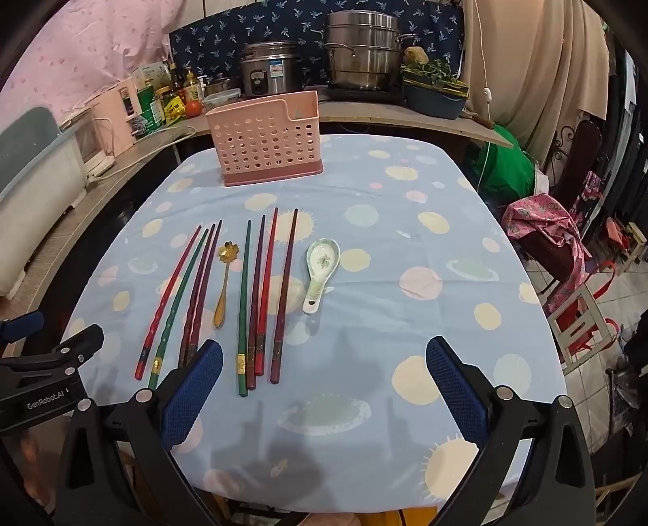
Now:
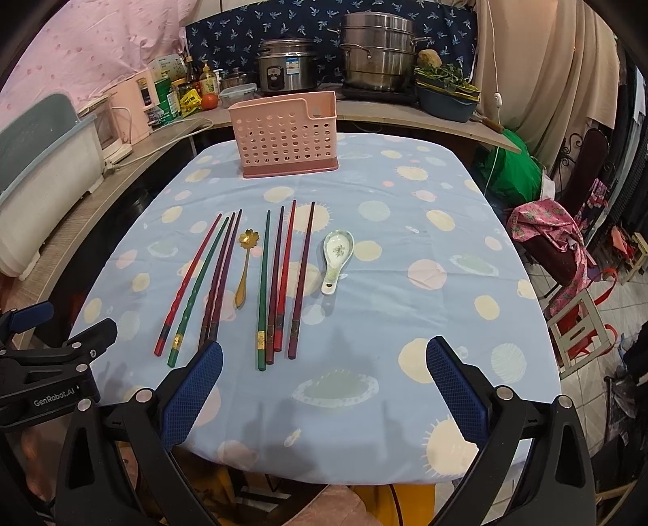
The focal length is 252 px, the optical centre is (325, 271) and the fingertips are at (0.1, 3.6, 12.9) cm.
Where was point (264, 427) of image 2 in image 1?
[250, 454]
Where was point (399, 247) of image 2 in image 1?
[390, 255]
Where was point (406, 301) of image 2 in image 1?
[399, 314]
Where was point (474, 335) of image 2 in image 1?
[474, 346]
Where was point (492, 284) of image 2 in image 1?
[492, 290]
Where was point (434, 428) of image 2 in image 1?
[433, 452]
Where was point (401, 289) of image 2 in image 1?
[393, 302]
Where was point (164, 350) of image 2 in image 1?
[144, 373]
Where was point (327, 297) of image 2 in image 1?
[310, 316]
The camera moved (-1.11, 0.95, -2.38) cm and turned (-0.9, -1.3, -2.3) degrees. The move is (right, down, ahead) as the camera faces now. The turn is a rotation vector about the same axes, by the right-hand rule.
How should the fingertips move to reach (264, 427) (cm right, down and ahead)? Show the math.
Same point in image 1: (250, 454)
Lens distortion: too large to triangulate
Depth ≈ 18.4 cm
Right of the camera ≈ -5.3 cm
Down from the camera ≈ 13.6 cm
Offset = (right, down, depth) - fingertips = (-5.3, 13.6, 18.4) - (0.1, 3.6, 12.9) = (-5.4, 10.0, 5.5) cm
Is that point where the fingertips would close? no
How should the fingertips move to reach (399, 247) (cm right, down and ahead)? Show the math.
Same point in image 1: (390, 255)
Lens distortion: small
Corrected for the turn = (390, 255) rotated by (0.9, 1.3, 2.3) degrees = (397, 254)
Disparity in y = 254 - 247 = 7 px, too small to triangulate
Depth ≈ 31.0 cm
Right of the camera ≈ 9.4 cm
Down from the camera ≈ -3.1 cm
Offset = (right, down, depth) - fingertips = (9.4, -3.1, 31.0) - (0.1, 3.6, 12.9) = (9.3, -6.7, 18.1) cm
Is that point where the fingertips would close? no
